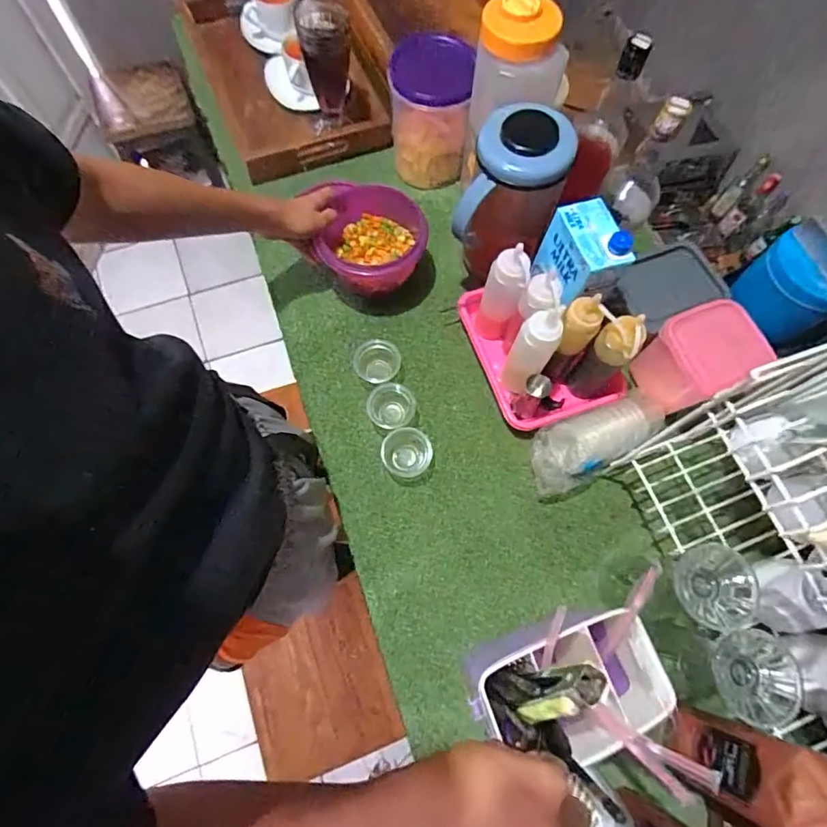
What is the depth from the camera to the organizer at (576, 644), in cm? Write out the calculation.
Opposite edges: (472, 713), (651, 640)
Real span parallel to the image plane ≈ 20.0 cm
Span in the image = √((651 − 472)² + (713 − 640)²) = 193 px
Focal length ≈ 500 px
Distance from the camera = focal length × real span ÷ span in the image = 500 × 20.0 ÷ 193 = 51.8 cm
